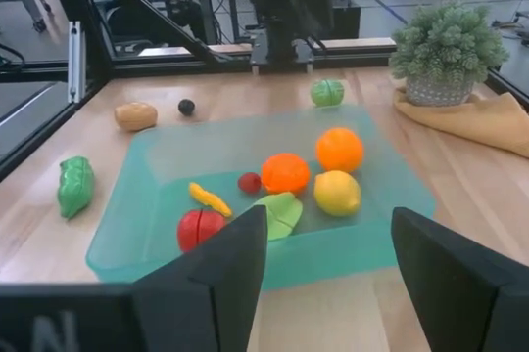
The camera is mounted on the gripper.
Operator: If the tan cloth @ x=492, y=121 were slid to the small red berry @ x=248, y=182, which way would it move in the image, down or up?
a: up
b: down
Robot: b: down
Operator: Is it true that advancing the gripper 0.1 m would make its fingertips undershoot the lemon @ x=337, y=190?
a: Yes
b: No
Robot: a: Yes
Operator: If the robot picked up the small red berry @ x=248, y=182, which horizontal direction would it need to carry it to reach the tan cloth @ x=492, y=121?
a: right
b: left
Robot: a: right
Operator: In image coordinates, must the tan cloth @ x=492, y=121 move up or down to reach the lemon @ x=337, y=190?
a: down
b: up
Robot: a: down
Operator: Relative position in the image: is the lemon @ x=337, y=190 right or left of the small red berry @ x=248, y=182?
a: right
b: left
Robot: a: right
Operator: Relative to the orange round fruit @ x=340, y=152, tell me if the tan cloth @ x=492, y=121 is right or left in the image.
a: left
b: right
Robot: b: right
